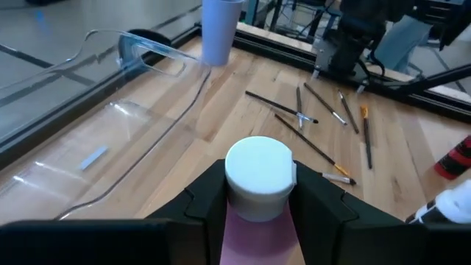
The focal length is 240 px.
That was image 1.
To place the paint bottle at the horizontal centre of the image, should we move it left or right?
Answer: left
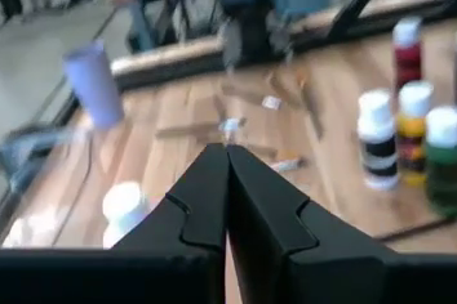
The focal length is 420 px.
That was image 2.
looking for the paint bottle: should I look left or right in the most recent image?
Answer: right
